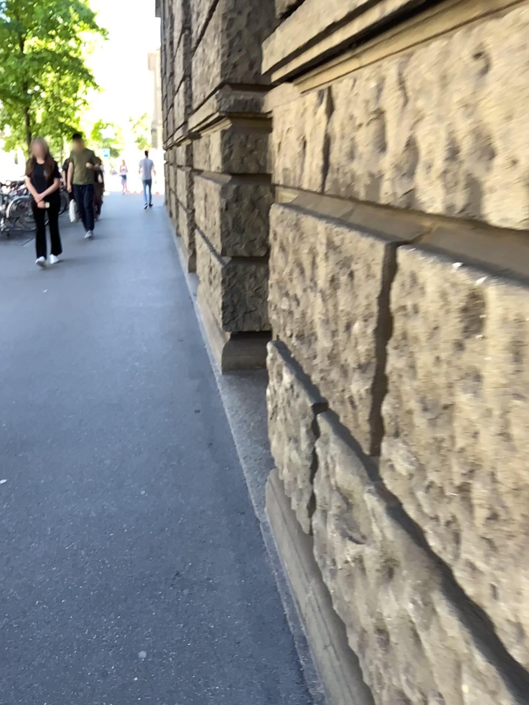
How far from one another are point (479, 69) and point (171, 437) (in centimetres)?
263

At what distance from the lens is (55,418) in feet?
10.9

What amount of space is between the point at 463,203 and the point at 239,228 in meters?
3.08

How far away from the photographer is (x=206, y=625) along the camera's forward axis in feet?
6.08

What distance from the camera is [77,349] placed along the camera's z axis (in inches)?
179

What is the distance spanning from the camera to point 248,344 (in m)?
4.00

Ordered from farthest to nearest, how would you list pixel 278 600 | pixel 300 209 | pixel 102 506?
pixel 102 506 > pixel 278 600 > pixel 300 209

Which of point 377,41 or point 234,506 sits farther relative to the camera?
point 234,506

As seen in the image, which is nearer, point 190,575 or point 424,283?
point 424,283

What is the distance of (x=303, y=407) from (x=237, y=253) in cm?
226

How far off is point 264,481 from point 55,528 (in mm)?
870

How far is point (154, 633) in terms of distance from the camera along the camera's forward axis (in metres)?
1.82

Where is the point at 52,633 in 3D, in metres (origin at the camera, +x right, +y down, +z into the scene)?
(-0.66, 0.87, 1.82)

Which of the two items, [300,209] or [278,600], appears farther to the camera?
[278,600]

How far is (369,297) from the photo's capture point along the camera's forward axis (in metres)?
1.17

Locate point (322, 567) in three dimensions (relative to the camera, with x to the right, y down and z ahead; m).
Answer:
(0.16, 0.60, 1.63)

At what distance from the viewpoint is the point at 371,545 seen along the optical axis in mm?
1229

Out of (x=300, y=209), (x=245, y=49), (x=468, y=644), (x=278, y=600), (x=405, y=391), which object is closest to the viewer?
(x=468, y=644)

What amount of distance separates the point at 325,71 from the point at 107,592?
1.74 metres

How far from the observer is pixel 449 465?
869mm

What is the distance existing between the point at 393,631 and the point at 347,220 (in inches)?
36.6

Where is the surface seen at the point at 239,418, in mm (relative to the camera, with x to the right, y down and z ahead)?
(-147, 386, 3340)

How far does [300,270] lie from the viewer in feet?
5.67
